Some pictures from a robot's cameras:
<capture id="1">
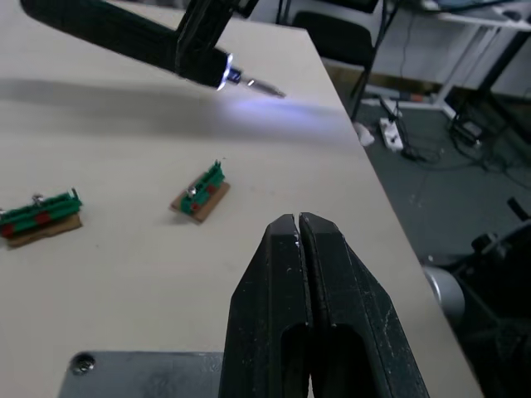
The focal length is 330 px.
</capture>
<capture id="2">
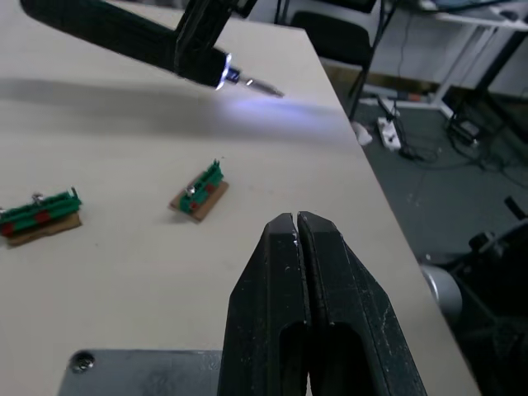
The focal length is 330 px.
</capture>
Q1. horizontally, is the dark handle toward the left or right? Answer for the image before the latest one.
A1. left

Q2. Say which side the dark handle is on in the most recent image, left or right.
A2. left

